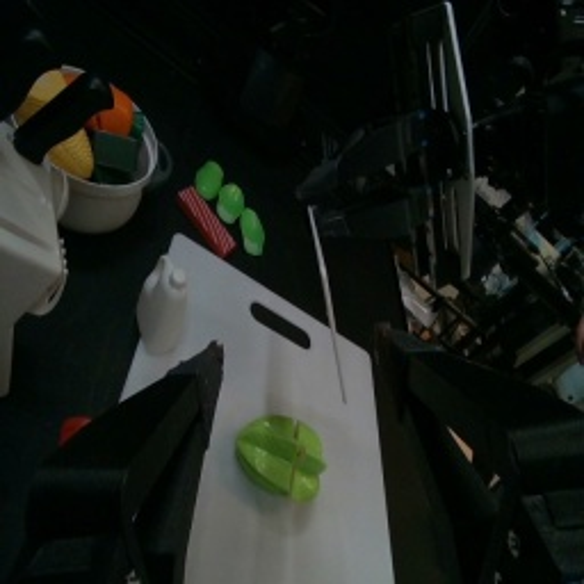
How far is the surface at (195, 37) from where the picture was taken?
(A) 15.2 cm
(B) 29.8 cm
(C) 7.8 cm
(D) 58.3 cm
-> D
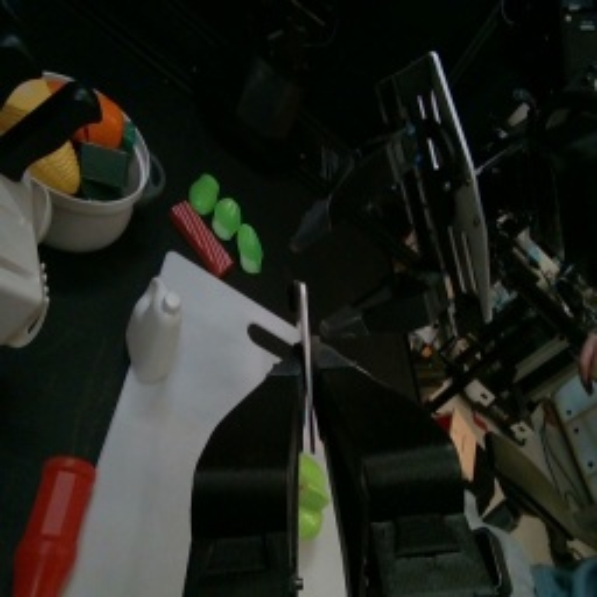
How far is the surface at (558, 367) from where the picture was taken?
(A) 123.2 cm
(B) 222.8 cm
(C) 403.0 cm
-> B
